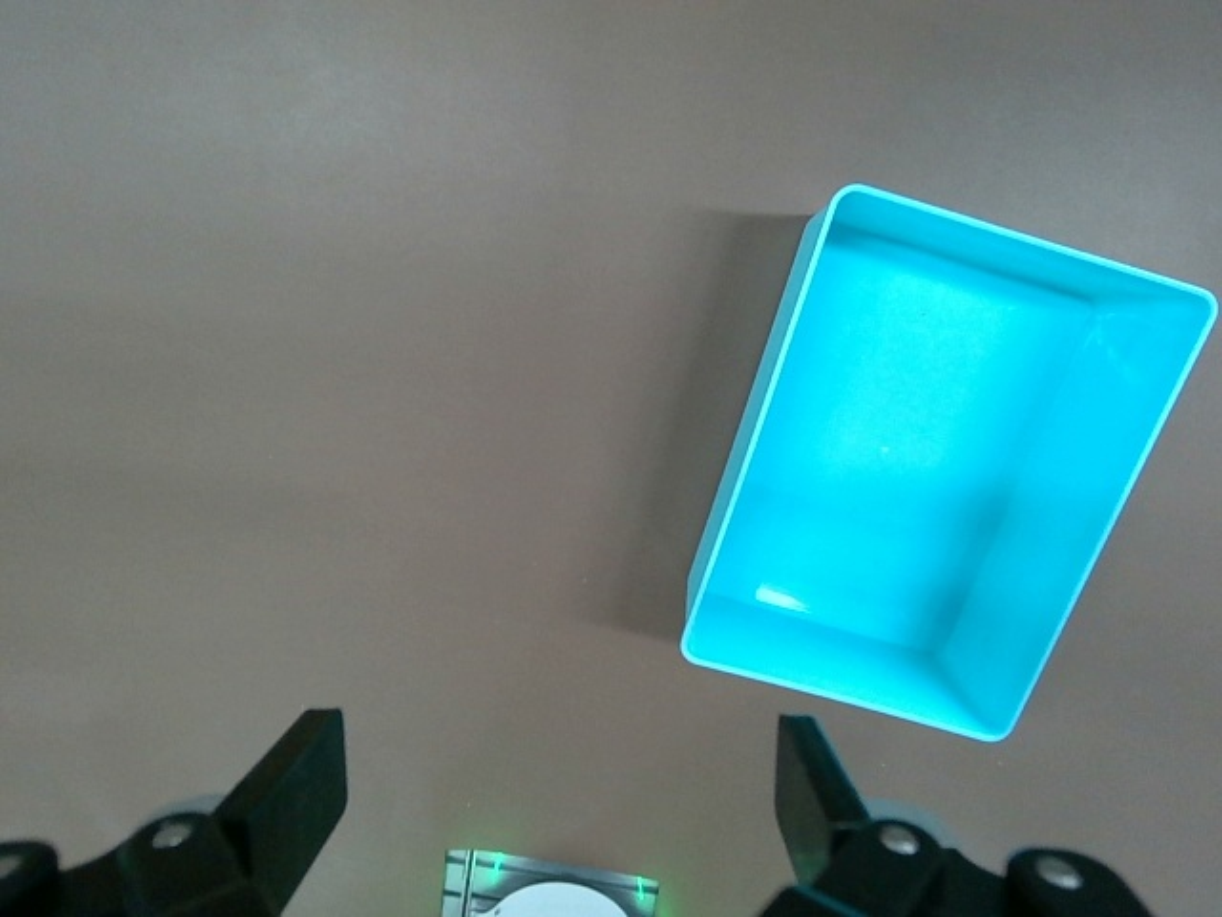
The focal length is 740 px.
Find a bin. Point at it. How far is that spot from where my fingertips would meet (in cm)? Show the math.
Where the fingertips would meet: pixel (566, 730), depth ≈ 16.4 cm
Bin: pixel (951, 463), depth ≈ 56.0 cm
Forward = object depth - fingertip depth = 56.0 - 16.4 = 39.6 cm
Right of the fingertips ≈ 26.7 cm
Down from the fingertips ≈ -5.8 cm
Distance = sqrt(forward^2 + right^2 + down^2) = sqrt(39.6^2 + 26.7^2 + (-5.8)^2) = 48.1 cm
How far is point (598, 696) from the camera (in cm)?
62.5
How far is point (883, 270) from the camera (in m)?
0.527
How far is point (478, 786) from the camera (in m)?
0.653
